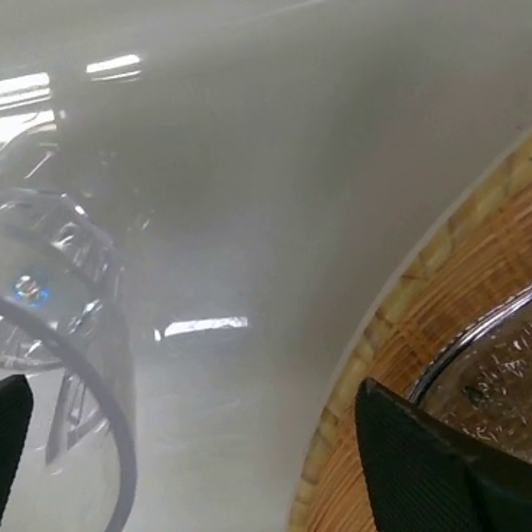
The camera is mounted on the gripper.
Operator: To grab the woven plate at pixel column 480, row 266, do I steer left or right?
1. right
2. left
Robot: 1
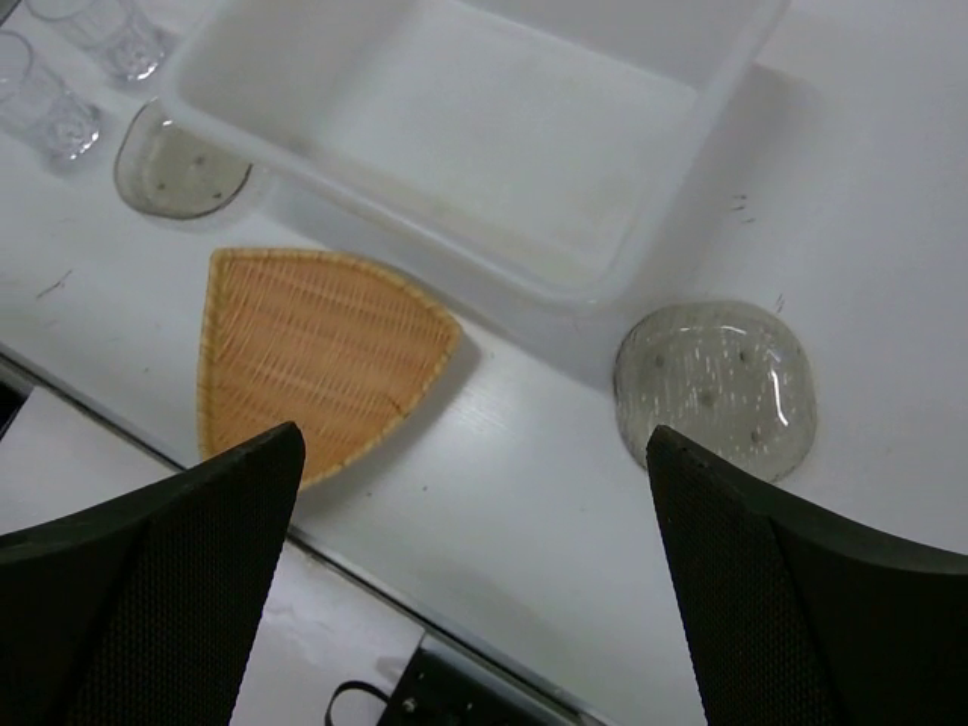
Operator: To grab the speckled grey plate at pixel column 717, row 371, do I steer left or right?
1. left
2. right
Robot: 2
